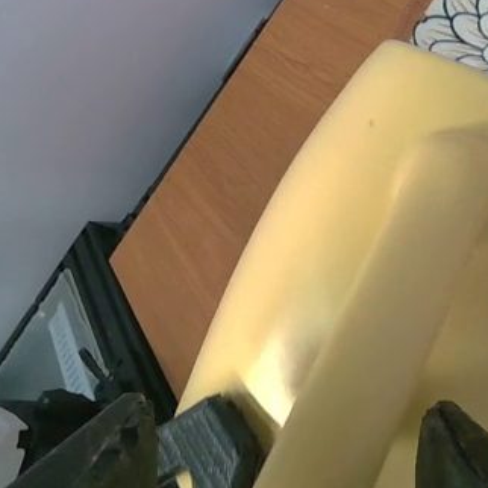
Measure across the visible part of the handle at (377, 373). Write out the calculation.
Actual size ≈ 1.3 cm
Opposite edges: (323, 349), (413, 390)
Size in pixels = sqrt((413 - 323)^2 + (390 - 349)^2) = 99 px
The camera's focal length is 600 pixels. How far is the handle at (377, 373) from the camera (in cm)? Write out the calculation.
Depth = focal length * actual size / size in pixels = 600 * 1.3 / 99 = 7.9 cm
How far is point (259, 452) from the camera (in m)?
0.11
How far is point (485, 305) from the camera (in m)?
0.10
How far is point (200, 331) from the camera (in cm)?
56.2
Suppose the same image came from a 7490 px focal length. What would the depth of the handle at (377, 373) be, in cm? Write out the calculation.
Depth = focal length * actual size / size in pixels = 7490 * 1.3 / 99 = 98.4 cm
